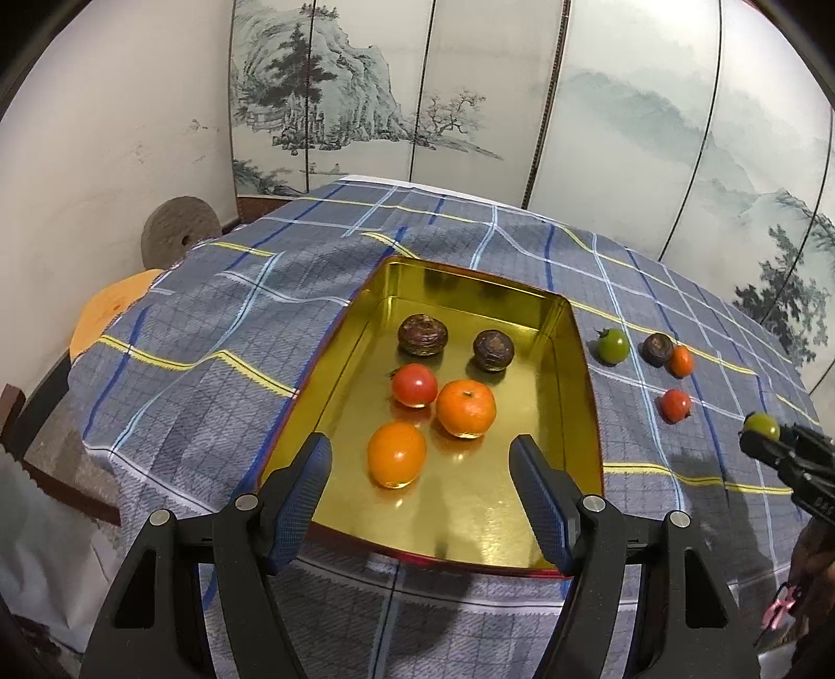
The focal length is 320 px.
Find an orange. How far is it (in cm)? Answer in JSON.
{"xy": [465, 406], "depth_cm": 19.8}
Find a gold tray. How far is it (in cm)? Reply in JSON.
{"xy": [462, 512], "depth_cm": 17.8}
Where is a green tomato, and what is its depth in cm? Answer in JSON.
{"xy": [613, 345], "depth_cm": 27.2}
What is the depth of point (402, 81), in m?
0.862
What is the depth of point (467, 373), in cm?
26.1
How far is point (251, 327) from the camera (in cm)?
24.2
